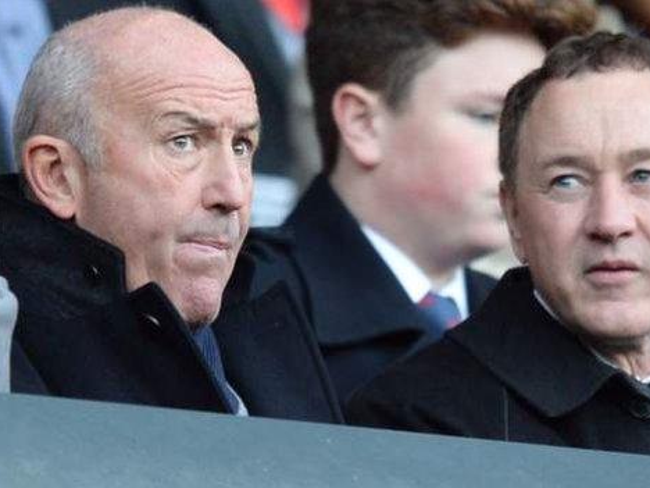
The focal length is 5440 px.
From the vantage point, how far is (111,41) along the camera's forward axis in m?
7.96

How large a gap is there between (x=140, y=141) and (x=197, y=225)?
176mm

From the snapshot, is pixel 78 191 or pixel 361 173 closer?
pixel 78 191

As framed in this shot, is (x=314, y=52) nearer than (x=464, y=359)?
No

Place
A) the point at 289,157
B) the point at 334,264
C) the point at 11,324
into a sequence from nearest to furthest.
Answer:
the point at 11,324
the point at 334,264
the point at 289,157

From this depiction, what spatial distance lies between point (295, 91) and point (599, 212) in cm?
365

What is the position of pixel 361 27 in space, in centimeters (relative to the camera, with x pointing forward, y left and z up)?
(1009, -7, 40)

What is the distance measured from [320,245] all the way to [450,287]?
1.62ft

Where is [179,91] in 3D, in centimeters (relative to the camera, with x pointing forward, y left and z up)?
(791, 21, 22)

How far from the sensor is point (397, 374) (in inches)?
317

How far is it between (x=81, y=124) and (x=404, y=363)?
0.68 meters

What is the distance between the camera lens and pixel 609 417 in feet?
26.2

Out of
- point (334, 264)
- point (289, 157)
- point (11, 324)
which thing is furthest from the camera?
point (289, 157)

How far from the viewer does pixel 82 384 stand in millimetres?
7413

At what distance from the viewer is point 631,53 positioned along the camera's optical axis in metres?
8.33

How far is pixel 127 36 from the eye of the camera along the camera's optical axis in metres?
7.98

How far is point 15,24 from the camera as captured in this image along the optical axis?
10.4 meters

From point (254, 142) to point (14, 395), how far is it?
213 centimetres

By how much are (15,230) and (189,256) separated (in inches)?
10.7

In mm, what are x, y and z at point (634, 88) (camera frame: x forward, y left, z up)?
(8216, -467, 235)

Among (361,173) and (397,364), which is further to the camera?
(361,173)

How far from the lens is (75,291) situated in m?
7.53

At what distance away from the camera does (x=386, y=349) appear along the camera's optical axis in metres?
9.46
